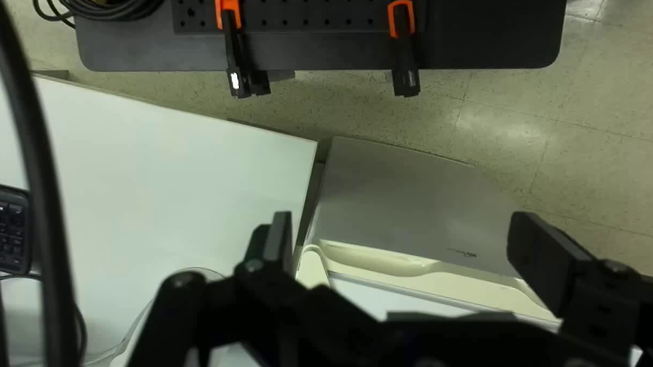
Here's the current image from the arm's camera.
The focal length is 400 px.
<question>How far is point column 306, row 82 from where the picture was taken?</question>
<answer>126.6 centimeters</answer>
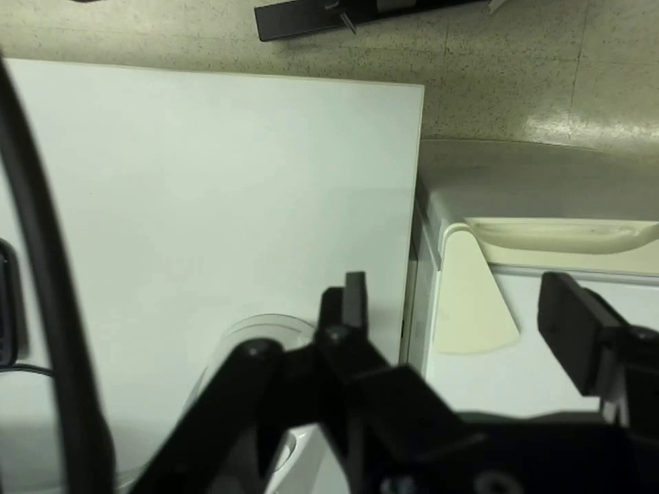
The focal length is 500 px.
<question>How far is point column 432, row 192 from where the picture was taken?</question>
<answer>53.4 centimeters</answer>
